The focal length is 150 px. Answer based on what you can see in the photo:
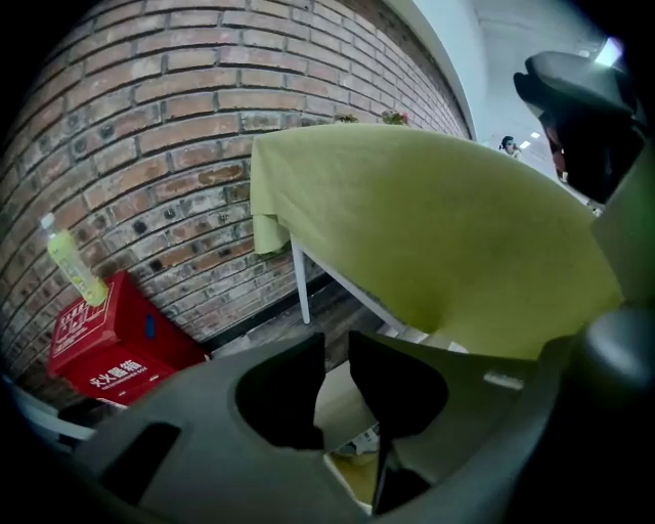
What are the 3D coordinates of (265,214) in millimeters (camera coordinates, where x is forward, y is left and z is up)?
(401, 181, 125)

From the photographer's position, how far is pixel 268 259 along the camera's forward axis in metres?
0.553

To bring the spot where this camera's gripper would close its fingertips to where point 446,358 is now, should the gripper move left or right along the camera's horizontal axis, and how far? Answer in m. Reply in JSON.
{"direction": "right", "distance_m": 0.038}

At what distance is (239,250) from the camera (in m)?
0.453

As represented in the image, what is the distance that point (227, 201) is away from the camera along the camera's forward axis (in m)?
0.353

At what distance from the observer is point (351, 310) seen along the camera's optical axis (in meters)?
0.798

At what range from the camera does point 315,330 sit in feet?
2.308

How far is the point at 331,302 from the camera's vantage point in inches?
32.70

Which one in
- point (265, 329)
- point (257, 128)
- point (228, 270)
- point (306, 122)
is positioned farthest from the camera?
point (265, 329)

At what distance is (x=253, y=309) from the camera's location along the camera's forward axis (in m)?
0.628

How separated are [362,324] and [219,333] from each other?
67.0cm

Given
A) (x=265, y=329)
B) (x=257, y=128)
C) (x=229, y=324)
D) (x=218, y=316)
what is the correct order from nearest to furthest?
(x=257, y=128) → (x=218, y=316) → (x=229, y=324) → (x=265, y=329)

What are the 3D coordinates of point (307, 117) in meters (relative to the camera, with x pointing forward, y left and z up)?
(0.356, 0.069, 0.418)

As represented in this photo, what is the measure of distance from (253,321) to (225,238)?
435mm

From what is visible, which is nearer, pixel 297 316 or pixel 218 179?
pixel 218 179

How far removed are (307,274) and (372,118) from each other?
0.767 meters

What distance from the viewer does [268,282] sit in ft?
2.014

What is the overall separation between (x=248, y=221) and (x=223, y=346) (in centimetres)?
60.1

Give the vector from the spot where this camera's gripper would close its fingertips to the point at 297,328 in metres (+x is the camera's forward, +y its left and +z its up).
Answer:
(0.593, 0.171, -0.282)

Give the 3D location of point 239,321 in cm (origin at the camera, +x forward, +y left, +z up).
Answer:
(60.4, 40.6, -28.1)

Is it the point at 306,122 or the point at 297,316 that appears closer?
the point at 306,122

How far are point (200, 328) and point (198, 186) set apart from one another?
522 millimetres

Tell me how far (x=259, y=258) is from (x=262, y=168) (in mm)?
309

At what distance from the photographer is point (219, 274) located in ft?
1.448

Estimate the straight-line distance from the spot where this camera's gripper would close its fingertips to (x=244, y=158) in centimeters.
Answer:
44.1

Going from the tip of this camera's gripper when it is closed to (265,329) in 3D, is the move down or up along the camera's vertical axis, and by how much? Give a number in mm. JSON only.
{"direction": "down", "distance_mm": 287}

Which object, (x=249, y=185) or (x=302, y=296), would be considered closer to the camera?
(x=249, y=185)
